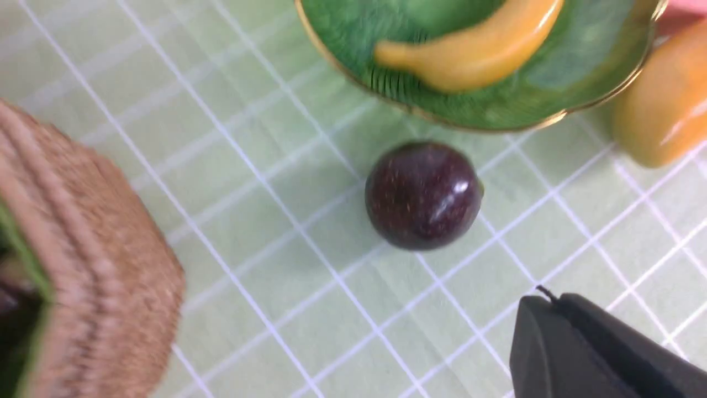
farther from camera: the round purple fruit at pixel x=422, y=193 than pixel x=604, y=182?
Nope.
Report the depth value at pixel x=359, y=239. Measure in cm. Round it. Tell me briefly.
Along the camera's viewing axis, pixel x=359, y=239 is 31 cm out.
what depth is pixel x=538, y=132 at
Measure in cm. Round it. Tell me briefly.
The distance from the camera to pixel x=538, y=132 is 34 cm.
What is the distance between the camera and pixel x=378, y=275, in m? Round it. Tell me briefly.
In this image, the depth of pixel x=378, y=275 is roughly 0.30 m.
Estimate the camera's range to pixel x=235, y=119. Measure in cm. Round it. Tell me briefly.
Seen from the camera, pixel x=235, y=119 lies at a depth of 31 cm.
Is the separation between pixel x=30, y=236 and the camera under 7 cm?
Nope.
